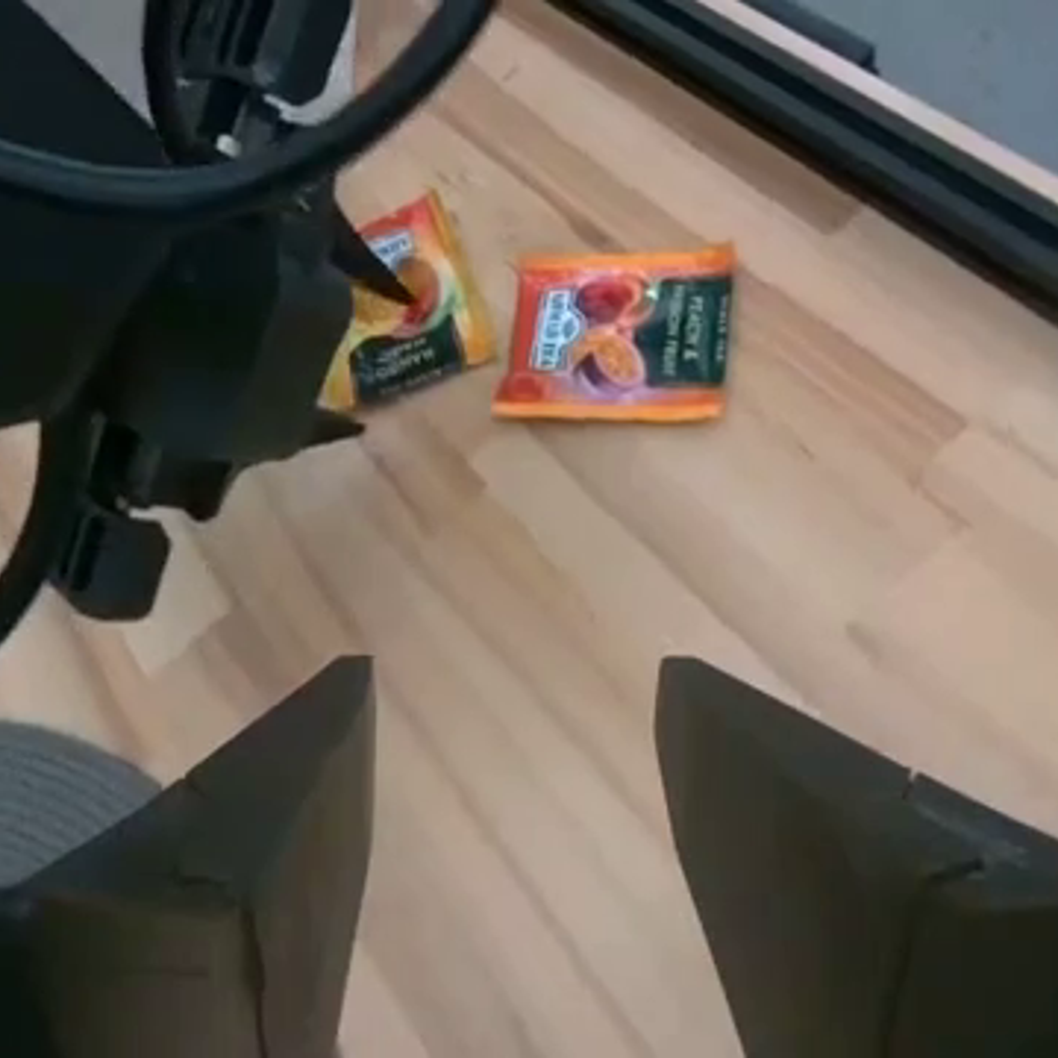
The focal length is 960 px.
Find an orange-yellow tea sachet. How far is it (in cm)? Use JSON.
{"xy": [624, 312], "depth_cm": 32.5}
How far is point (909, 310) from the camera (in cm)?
29.5
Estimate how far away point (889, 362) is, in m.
0.291
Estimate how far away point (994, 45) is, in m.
1.230
